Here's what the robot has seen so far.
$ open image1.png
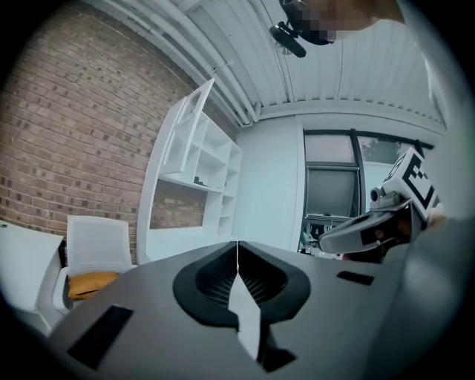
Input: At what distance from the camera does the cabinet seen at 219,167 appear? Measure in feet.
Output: around 4.2 ft
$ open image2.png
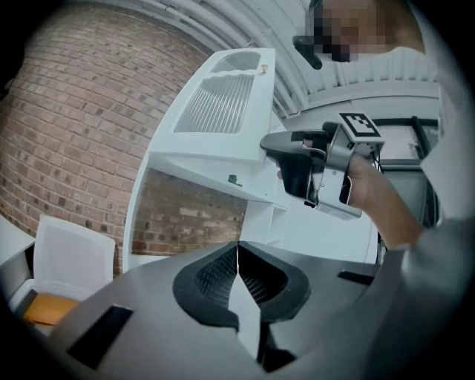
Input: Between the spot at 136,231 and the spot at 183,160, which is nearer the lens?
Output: the spot at 183,160
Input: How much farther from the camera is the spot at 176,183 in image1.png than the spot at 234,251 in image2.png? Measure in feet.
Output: 2.9 ft
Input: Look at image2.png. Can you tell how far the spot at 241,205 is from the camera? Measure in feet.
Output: around 3.2 ft
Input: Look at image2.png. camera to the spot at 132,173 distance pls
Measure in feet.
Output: around 1.4 ft
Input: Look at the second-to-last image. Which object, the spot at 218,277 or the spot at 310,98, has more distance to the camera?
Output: the spot at 310,98
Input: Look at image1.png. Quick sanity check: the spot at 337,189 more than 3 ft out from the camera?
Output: yes
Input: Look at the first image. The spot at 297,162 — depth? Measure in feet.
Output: around 4.8 ft
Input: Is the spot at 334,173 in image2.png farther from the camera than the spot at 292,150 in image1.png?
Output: no
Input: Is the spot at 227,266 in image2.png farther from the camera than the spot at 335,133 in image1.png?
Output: no
